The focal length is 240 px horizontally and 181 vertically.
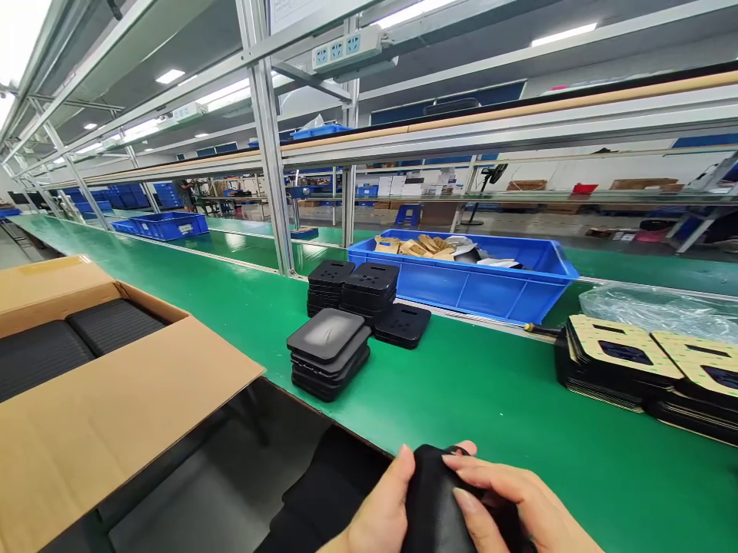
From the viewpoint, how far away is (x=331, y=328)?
16.29 inches

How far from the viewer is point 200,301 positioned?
66.5 centimetres

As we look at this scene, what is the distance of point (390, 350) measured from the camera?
0.518 meters

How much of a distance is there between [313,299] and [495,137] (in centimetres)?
68.2

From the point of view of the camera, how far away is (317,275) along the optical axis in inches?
21.59

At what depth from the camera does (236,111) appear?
84.8cm

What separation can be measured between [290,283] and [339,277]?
0.292 m

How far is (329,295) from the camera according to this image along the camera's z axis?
544 millimetres

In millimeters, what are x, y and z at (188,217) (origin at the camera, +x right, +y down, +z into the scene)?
(-1198, -529, 1352)

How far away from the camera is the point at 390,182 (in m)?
4.117

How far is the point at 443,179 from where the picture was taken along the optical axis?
3.885 meters

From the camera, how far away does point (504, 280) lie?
0.613 meters

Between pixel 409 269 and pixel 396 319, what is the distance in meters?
0.192

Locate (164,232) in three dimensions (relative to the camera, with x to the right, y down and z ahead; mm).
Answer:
(-1342, -392, 1291)

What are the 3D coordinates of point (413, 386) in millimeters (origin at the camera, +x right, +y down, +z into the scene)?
(67, 245, 439)
